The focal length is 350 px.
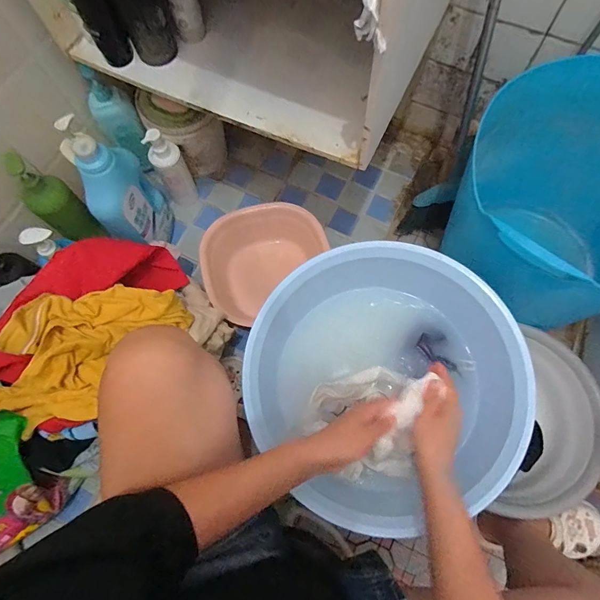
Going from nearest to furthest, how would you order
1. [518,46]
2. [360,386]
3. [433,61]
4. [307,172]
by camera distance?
[360,386]
[518,46]
[433,61]
[307,172]

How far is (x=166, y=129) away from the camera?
2.580 feet

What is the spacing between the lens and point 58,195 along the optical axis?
736 mm

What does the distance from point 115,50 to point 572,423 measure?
1.090 m

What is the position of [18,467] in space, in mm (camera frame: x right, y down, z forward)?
(-466, 280, 590)

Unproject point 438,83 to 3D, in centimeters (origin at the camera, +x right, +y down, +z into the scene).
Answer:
(33.4, -51.4, 86.2)

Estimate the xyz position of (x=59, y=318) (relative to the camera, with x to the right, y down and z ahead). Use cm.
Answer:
(-37.1, 3.1, 56.3)

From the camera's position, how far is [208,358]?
40.5 centimetres

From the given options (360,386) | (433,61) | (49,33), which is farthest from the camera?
(433,61)

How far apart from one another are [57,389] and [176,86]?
1.697 ft

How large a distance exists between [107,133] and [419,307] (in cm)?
79.0

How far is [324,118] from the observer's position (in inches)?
23.30

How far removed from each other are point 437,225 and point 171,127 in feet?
2.171

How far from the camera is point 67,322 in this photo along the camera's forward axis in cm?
56.9

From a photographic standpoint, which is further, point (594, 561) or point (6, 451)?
point (594, 561)

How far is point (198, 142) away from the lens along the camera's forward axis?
854 mm

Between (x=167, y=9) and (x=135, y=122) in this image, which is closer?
(x=167, y=9)

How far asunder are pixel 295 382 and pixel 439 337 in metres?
0.258

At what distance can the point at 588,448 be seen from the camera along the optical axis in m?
0.618

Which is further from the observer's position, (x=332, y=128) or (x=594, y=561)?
(x=594, y=561)

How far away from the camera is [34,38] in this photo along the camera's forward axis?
0.672m

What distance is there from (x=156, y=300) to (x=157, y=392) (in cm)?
27.0

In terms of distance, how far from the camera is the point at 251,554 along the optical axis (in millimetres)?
409
